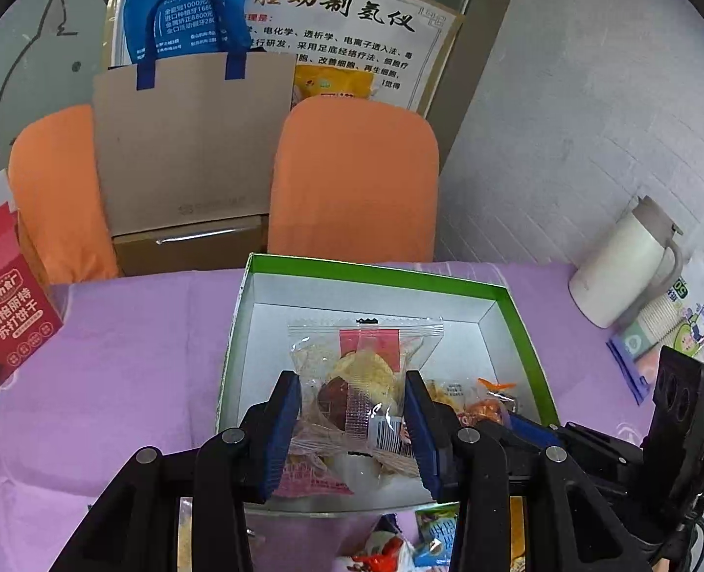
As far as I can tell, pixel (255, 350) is 10.7 inches from the camera.
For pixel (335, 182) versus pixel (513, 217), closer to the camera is pixel (335, 182).
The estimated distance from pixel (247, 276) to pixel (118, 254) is 22.0 inches.
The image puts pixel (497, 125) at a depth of 29.0 inches.
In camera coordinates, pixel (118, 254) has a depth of 21.7 inches.
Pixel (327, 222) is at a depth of 23.4 inches.
